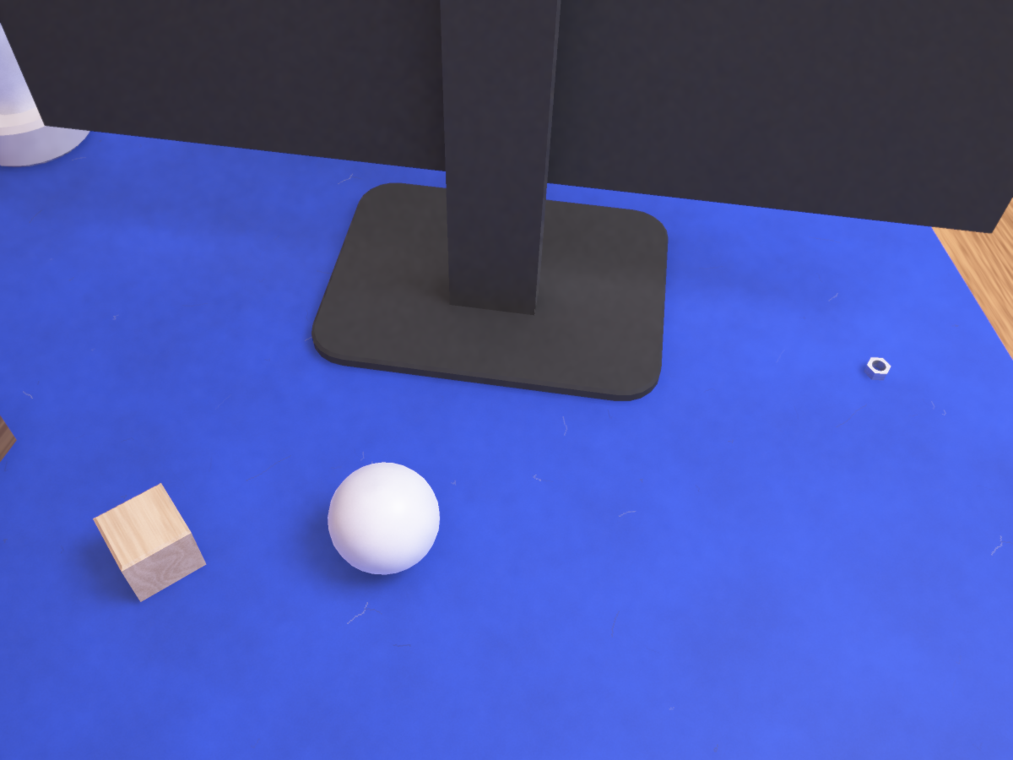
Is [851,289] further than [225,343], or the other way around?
[851,289]

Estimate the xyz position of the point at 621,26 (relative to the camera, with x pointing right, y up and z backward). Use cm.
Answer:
(5.7, 17.6, -46.0)

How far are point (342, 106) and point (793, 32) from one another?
24.3 centimetres

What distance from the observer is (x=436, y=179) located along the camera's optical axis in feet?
2.261

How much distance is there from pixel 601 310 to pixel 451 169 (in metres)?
0.144

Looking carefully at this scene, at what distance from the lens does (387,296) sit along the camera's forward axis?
0.598 m

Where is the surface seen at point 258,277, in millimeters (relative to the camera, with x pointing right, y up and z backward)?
(-166, 69, -620)

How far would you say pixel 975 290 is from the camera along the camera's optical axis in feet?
5.083

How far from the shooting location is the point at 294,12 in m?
0.480

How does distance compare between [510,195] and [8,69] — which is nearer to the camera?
[510,195]

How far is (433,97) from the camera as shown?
508 mm

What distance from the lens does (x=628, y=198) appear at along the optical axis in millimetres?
681

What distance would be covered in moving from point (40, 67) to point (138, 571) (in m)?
0.296

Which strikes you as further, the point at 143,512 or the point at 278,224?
the point at 278,224

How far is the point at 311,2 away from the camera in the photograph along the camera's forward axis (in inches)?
18.67

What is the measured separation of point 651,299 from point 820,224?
0.159m

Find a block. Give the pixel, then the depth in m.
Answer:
(149, 541), 0.454 m

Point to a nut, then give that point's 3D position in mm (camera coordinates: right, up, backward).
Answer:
(879,365), at (234, 9, -582)

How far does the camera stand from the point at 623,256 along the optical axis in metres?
0.628
